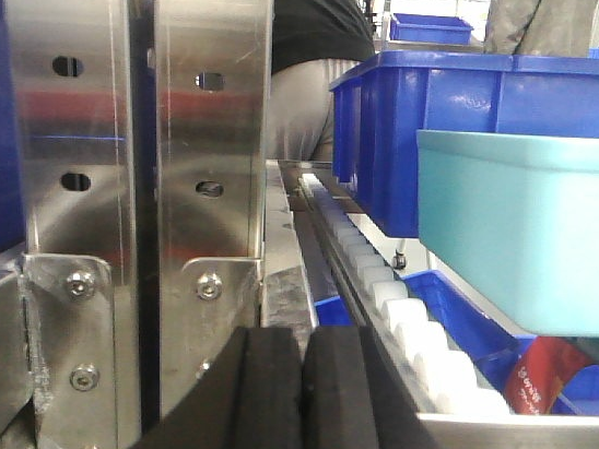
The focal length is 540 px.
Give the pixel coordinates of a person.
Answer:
[310, 58]

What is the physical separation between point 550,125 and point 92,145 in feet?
1.37

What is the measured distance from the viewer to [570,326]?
0.952 ft

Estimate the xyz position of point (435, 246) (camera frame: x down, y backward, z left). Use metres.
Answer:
(0.018, -0.450, -0.112)

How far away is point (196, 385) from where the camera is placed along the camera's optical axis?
3.61 inches

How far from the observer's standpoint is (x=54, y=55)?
8.63 inches

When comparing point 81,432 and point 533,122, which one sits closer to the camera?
point 81,432

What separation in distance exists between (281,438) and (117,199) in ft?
0.62

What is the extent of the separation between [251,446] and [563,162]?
242 mm

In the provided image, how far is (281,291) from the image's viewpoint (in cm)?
25.7

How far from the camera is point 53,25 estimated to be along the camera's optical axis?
216 mm

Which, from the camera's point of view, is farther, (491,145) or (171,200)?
(491,145)

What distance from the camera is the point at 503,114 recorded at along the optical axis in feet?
1.62

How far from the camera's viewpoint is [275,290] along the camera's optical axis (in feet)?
0.85

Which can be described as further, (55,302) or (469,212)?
(469,212)

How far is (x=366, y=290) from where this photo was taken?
436 millimetres

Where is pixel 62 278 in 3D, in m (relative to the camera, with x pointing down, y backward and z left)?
(0.025, -0.256, 0.112)

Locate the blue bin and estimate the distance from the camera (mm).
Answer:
(469, 103), 490 mm

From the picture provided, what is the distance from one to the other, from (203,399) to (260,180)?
16.8cm
